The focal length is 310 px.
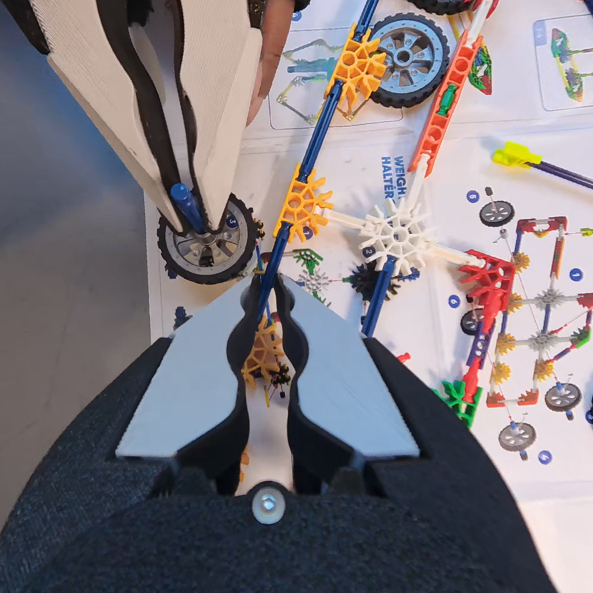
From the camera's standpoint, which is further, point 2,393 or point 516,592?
point 2,393

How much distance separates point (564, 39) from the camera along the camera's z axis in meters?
0.18

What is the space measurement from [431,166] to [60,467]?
18.3 centimetres

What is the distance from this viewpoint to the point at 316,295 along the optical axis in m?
0.16

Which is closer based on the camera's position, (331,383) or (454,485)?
(454,485)

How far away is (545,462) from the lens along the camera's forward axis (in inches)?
6.16

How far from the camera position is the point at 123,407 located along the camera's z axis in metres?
0.07

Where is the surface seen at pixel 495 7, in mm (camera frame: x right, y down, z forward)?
(106, -155, 182)

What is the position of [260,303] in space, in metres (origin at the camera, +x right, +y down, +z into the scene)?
(-0.018, 0.004, 0.143)

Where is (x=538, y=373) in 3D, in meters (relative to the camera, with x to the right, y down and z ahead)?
(0.119, 0.039, 0.161)

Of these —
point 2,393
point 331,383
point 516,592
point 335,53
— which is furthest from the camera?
point 335,53

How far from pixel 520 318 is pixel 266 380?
0.433 feet

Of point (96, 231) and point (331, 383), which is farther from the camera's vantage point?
point (96, 231)

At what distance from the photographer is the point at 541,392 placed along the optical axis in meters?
0.16

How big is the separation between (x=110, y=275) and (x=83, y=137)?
0.247ft

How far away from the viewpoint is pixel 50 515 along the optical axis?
0.05 meters

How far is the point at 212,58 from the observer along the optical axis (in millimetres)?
91

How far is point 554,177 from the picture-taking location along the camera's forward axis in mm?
173

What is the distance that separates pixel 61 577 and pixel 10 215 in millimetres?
178

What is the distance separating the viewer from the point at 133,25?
10.9 centimetres

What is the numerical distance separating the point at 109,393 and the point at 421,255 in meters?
0.14

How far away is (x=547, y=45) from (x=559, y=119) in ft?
0.14

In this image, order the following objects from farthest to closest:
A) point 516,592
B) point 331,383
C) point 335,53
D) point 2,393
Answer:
point 335,53 → point 2,393 → point 331,383 → point 516,592
